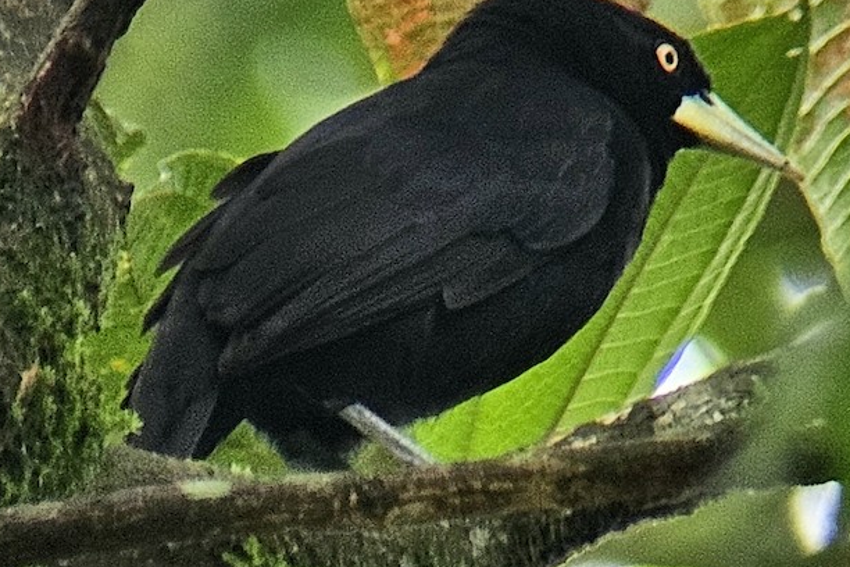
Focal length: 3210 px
additional distance the large green leaf near [659, 264] beyond the surface at [78, 181]:
138 mm
the surface at [160, 220]/the surface at [50, 475] farther from lens:
the surface at [160, 220]
the surface at [107, 15] distance to camera:
553 mm
